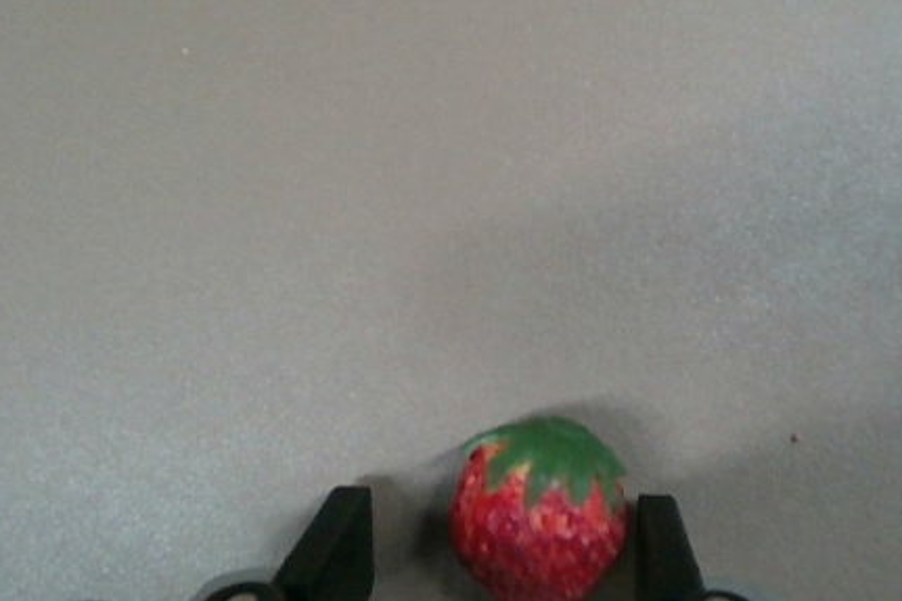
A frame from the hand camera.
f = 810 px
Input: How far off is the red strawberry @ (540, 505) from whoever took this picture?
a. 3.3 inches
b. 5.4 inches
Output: b
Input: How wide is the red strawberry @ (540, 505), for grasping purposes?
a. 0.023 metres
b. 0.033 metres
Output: b
